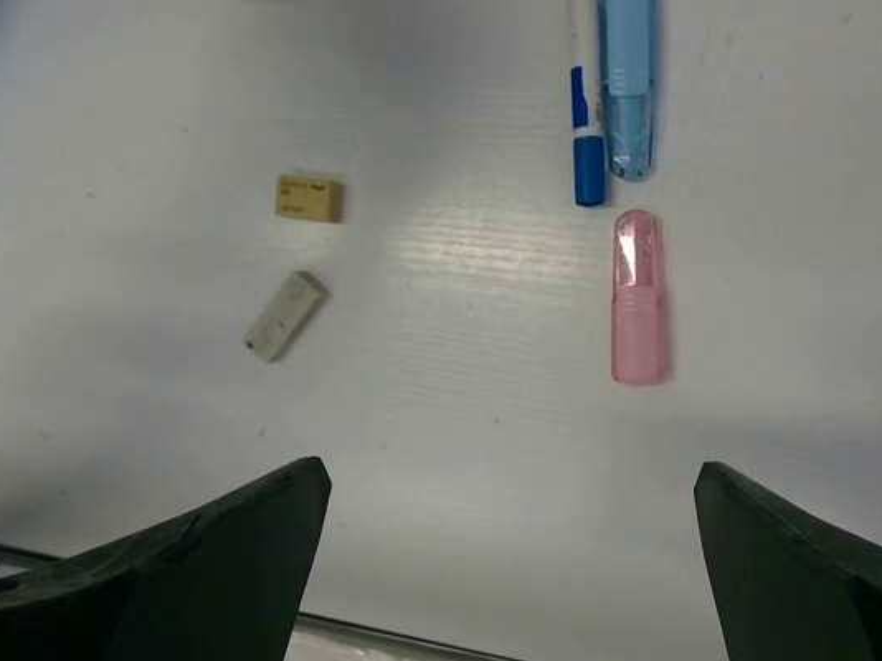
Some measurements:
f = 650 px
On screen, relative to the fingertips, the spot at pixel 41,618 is lower.
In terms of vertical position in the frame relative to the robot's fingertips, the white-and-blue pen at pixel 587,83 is further up.
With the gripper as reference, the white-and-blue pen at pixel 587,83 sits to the right.
